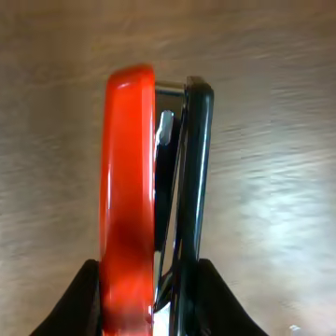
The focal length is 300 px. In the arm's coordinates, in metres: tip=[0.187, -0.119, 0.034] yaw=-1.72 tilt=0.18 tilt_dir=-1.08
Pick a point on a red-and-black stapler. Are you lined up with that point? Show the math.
Red-and-black stapler: pixel (133, 168)
Spot straight below the gripper: (149, 276)
Offset right in the image ≈ -0.005 m
Offset up in the image ≈ 0.040 m
Image right, in the arm's axes = (cos(yaw), sin(yaw)) = (cos(-1.72), sin(-1.72)) = (-0.149, -0.989)
Image up, in the arm's axes = (-sin(yaw), cos(yaw)) = (0.989, -0.149)
Move = offset right * image right + offset up * image up = -0.005 * (-0.149, -0.989) + 0.040 * (0.989, -0.149) = (0.040, -0.001) m
Target = tip + move = (0.187, -0.119) + (0.040, -0.001) = (0.227, -0.120) m
Length of the move = sqrt(0.040^2 + (-0.001)^2) = 0.040 m
Lined up (within 0.02 m)? 0.040 >= 0.02, so no
